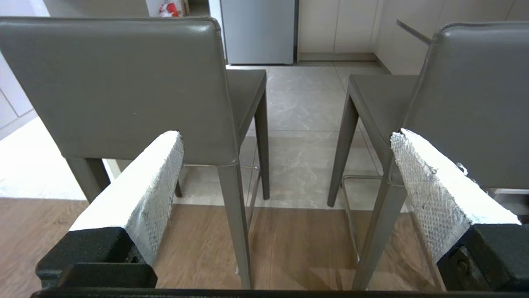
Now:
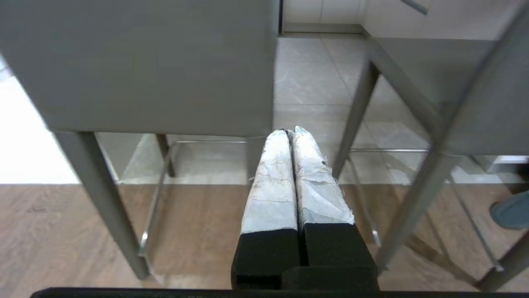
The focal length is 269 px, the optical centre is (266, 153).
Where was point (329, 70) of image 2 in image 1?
[338, 98]
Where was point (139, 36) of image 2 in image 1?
[124, 87]
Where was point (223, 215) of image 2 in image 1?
[221, 234]
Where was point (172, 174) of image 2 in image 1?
[180, 195]
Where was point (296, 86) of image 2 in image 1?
[304, 113]
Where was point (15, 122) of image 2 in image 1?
[53, 145]
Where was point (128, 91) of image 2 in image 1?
[119, 128]
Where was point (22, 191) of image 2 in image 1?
[51, 205]
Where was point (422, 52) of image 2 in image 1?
[393, 88]
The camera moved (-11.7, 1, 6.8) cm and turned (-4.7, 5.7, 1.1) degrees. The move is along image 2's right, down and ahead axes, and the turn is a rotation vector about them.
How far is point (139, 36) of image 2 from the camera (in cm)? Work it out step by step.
In image 1: (124, 87)
Lens distortion: small
Corrected for the turn = (124, 87) rotated by (4.7, -5.7, -1.1) degrees = (82, 61)
Parallax in x = 82 - 139 = -57 px
Pixels from centre = 82 - 266 = -184 px
Depth = (focal length × move right - pixels from centre × move ahead) / parallax = (269 × (-11.7) - (-184) × 6.8) / (-57) = (-3147.3 - (-1251.2)) / (-57) = -1896.1 / (-57) = 33.3 cm
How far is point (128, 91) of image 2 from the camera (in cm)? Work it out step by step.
In image 1: (119, 128)
Lens distortion: small
Corrected for the turn = (119, 128) rotated by (4.7, -5.7, -1.1) degrees = (79, 107)
Parallax in x = 79 - 128 = -49 px
Pixels from centre = 79 - 266 = -187 px
Depth = (focal length × move right - pixels from centre × move ahead) / parallax = (269 × (-11.7) - (-187) × 6.8) / (-49) = (-3147.3 - (-1271.6)) / (-49) = -1875.7 / (-49) = 38.3 cm
